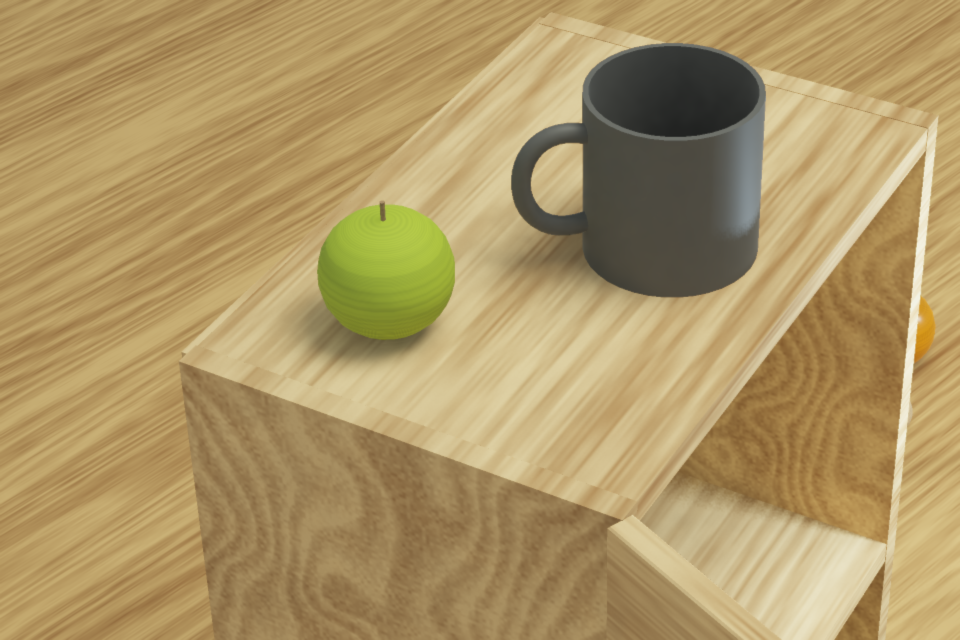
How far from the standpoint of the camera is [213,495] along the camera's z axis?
3.966 feet

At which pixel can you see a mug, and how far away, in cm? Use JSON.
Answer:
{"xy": [660, 185], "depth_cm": 115.6}

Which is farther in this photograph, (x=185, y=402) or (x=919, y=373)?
(x=919, y=373)

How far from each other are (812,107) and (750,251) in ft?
0.50

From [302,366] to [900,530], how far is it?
91.1 centimetres

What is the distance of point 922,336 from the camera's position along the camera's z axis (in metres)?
2.08

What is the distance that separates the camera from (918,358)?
2.10 metres

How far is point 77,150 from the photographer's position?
2426 millimetres

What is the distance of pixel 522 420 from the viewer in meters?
1.12

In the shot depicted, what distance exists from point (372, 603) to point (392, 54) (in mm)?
1425

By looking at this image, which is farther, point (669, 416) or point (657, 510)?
point (657, 510)

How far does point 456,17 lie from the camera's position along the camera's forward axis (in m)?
2.61

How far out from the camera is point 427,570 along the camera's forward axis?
115.6 centimetres

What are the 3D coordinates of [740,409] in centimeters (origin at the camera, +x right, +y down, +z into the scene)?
(15.7, 5.4, 148.9)

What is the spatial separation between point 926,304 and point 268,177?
66.0 centimetres

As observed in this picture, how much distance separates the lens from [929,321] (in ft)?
6.86

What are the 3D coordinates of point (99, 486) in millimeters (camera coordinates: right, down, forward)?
(-312, 137, 2025)

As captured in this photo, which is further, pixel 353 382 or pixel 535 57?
pixel 535 57
